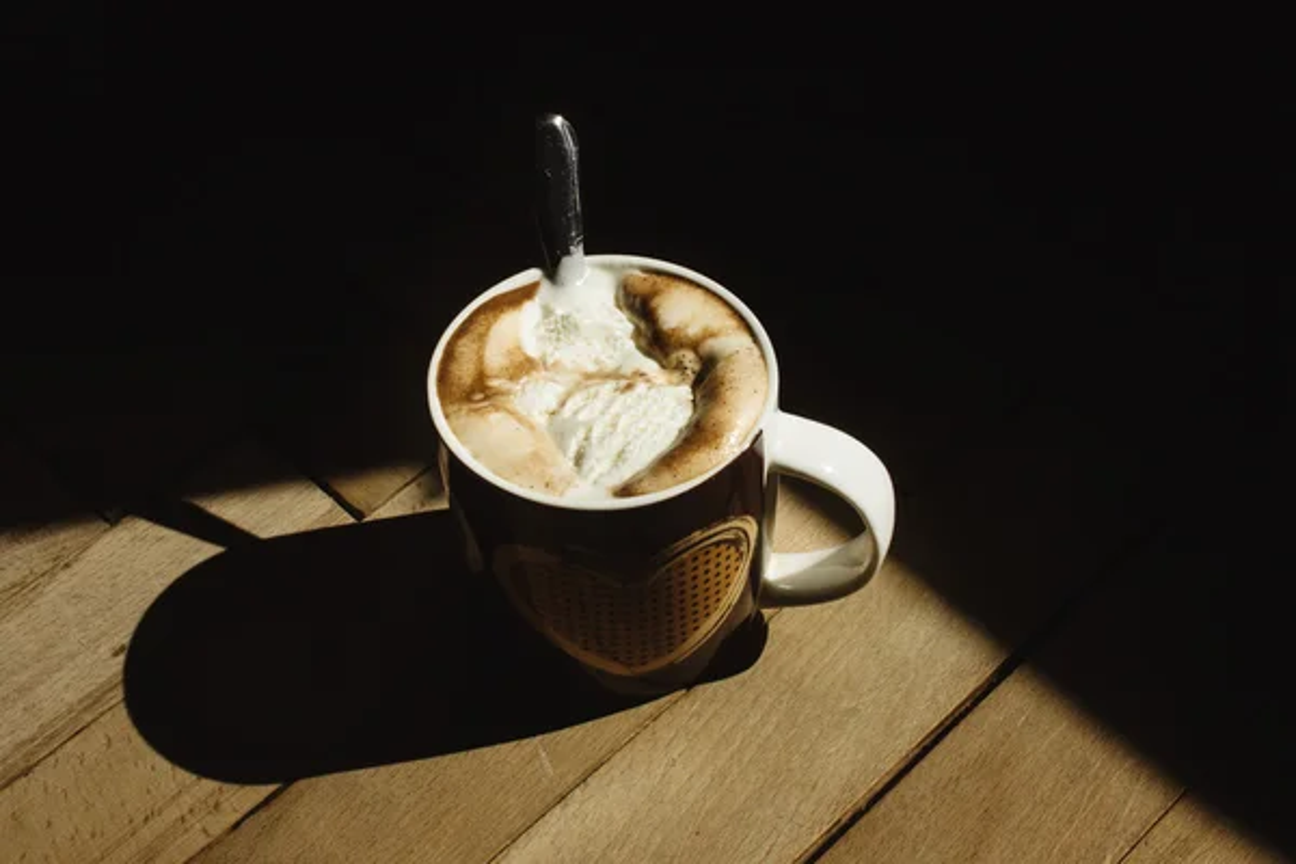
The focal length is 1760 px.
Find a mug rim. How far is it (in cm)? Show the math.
Position in the image: (614, 500)
Opposite edges: (433, 417), (774, 361)
Apparent size = √((774 − 433)² + (417 − 361)²) = 346 px
Physical size ≈ 8.7 cm
Depth = focal length × physical size ÷ apparent size = 1760 × 8.7 ÷ 346 = 44.3 cm
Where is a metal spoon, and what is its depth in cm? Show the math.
Position in the image: (560, 199)
Opposite edges: (551, 115), (567, 284)
Apparent size = √((567 − 551)² + (284 − 115)²) = 170 px
Physical size ≈ 4.3 cm
Depth = focal length × physical size ÷ apparent size = 1760 × 4.3 ÷ 170 = 44.5 cm
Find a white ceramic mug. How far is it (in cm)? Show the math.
Position in the image: (670, 536)
Opposite edges: (467, 541), (891, 523)
Apparent size = √((891 − 467)² + (541 − 523)²) = 424 px
Physical size ≈ 10.7 cm
Depth = focal length × physical size ÷ apparent size = 1760 × 10.7 ÷ 424 = 44.4 cm
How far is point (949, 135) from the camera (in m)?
0.620
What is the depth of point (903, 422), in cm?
54.3
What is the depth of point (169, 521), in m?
0.530
